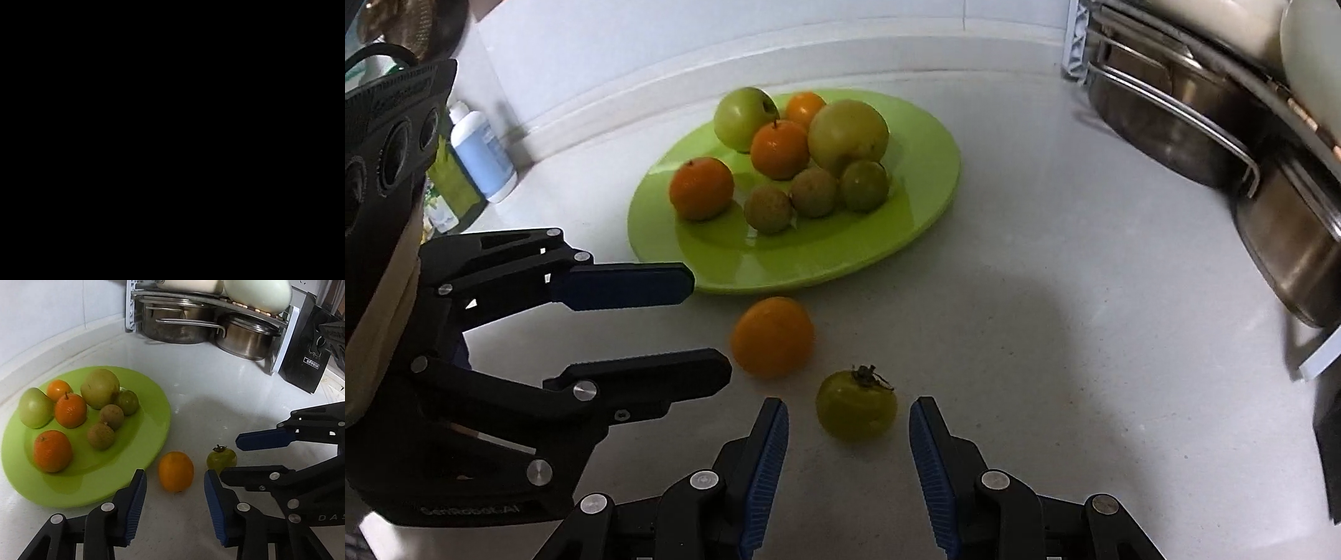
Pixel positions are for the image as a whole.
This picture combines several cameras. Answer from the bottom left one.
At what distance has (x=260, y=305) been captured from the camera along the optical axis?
0.876 ft

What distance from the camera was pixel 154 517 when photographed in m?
0.132

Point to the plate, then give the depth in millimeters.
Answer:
(148, 440), 170 millimeters

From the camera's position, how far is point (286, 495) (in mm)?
84

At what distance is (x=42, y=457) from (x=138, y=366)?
0.231 metres

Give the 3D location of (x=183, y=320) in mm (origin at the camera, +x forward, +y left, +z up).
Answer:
(336, -22, 214)

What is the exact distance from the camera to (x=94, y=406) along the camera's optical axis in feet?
0.639

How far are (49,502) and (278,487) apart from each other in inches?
6.83

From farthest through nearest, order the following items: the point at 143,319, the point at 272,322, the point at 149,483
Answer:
the point at 143,319 > the point at 272,322 > the point at 149,483

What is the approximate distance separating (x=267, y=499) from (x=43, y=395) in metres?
0.276

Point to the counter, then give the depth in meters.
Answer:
(235, 412), 0.240 meters

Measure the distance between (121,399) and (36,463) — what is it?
0.116 m

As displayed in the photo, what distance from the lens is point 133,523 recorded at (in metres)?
0.073

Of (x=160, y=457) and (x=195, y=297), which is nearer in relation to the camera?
(x=160, y=457)

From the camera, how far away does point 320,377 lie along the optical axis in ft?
0.952

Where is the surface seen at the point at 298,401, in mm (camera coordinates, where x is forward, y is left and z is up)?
(290, -254, 41)

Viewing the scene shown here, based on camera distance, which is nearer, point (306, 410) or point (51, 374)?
point (306, 410)

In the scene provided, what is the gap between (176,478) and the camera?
0.449 feet

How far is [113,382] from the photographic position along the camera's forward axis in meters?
0.197
